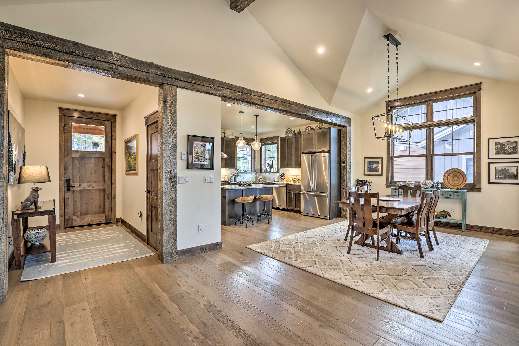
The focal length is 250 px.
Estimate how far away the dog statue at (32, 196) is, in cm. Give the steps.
Edges: (31, 187), (31, 208)
Real span ~ 30.5 cm
Span in pixels = 208 - 187 = 21 px
Depth = focal length * real span / span in pixels = 250 * 30.5 / 21 = 363.1 cm
